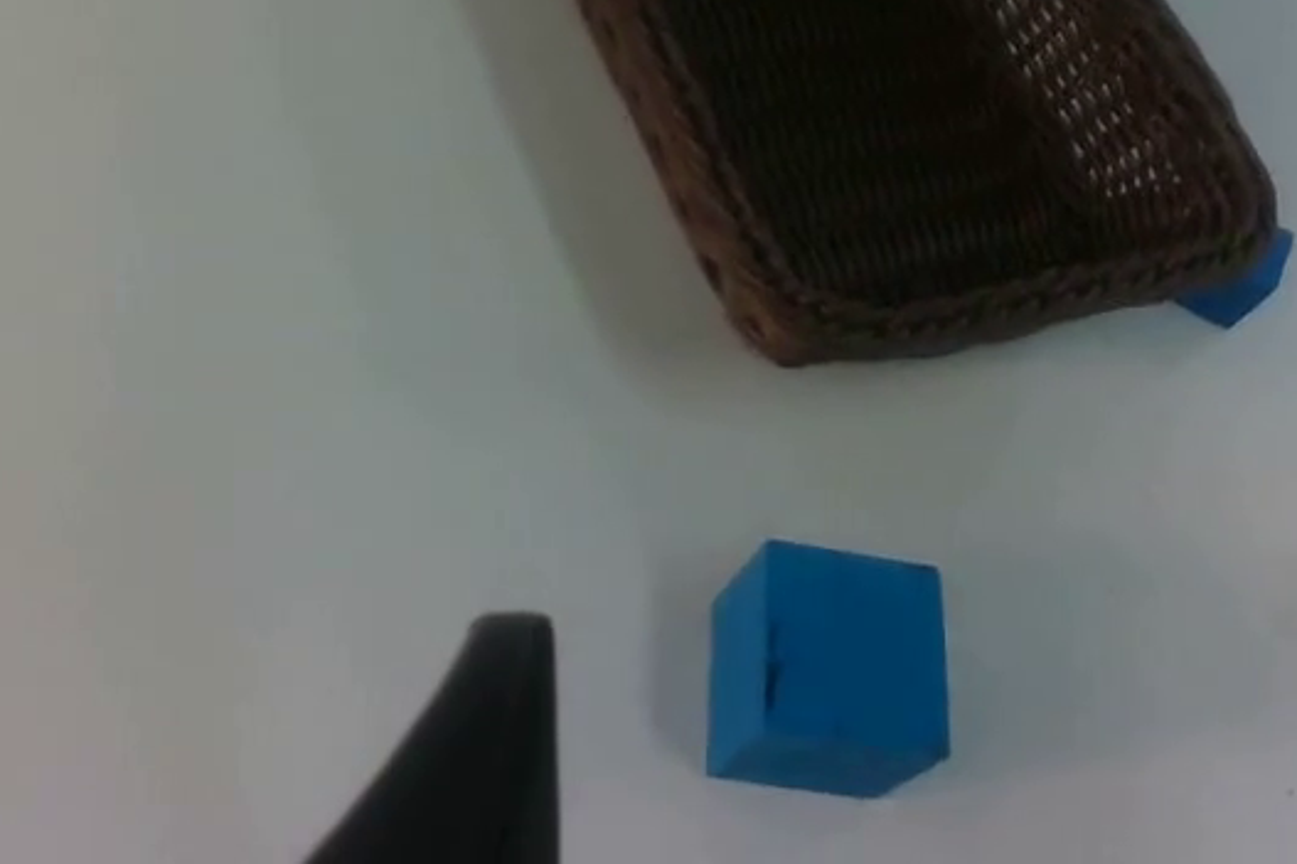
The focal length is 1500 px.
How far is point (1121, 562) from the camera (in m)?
0.475
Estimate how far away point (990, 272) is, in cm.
50.9
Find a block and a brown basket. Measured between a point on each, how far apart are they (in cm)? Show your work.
Block: at (825, 668), depth: about 37.8 cm
Brown basket: at (936, 126), depth: about 54.0 cm
Gap across the image: about 16.7 cm
Depth gap = 54.0 - 37.8 = 16.2 cm
Total distance = sqrt(gap across the image^2 + depth gap^2) = sqrt(16.7^2 + 16.2^2) = 23.3 cm
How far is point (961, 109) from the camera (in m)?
0.545
